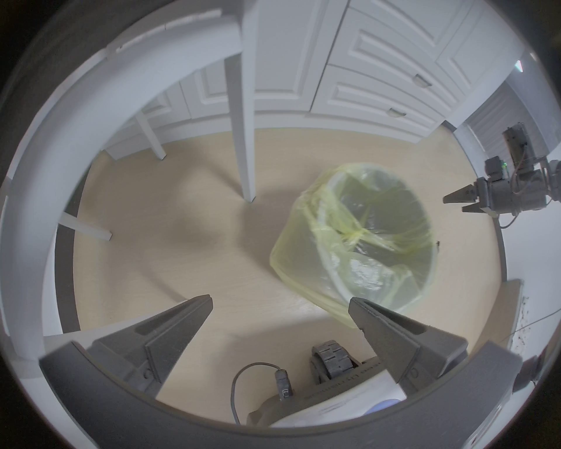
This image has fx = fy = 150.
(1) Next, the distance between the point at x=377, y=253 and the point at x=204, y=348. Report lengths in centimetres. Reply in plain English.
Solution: About 45.8 centimetres apart.
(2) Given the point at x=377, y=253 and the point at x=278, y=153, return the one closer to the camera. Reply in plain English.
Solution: Looks like the point at x=377, y=253.
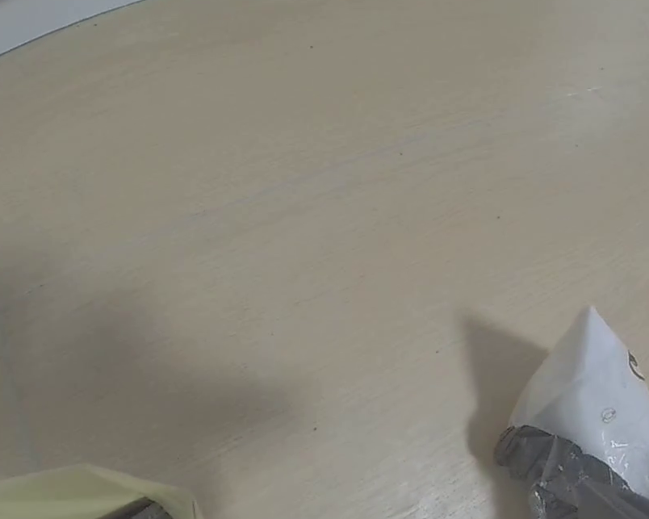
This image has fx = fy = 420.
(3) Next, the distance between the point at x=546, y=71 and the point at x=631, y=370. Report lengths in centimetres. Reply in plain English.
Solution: About 32.6 centimetres apart.
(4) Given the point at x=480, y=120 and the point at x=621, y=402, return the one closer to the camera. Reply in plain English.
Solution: Looks like the point at x=621, y=402.
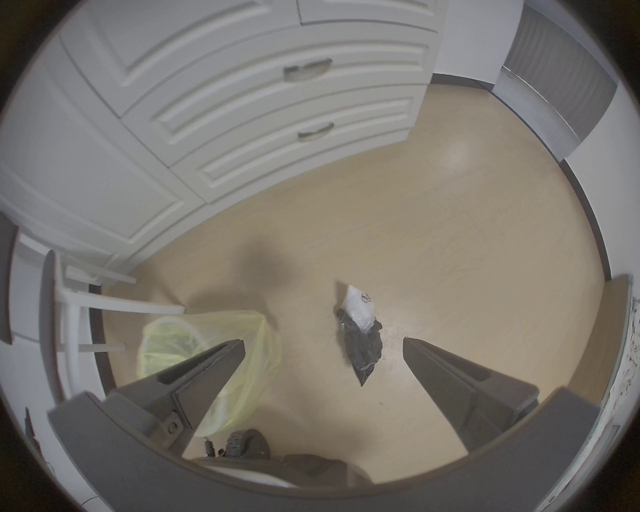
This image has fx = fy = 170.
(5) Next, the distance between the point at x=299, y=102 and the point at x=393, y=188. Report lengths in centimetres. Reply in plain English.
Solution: About 39.0 centimetres apart.
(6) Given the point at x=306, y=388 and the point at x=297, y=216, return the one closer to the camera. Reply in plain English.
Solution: Looks like the point at x=306, y=388.
